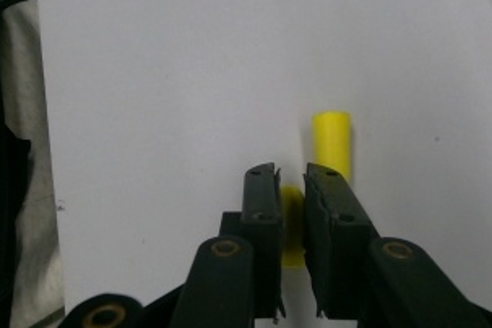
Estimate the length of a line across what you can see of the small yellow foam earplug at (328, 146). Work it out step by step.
Physical size ≈ 1.1 cm
Edge pixels: (314, 146), (349, 146)
Apparent size = 349 - 314 = 35 px
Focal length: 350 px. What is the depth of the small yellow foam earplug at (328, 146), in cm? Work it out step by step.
Depth = focal length · physical size / apparent size = 350 · 1.1 / 35 = 11.0 cm
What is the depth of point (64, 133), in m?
0.127
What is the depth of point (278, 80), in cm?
12.7
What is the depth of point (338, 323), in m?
0.107
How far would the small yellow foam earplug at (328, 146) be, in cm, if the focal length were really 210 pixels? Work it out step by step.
Depth = focal length · physical size / apparent size = 210 · 1.1 / 35 = 6.6 cm
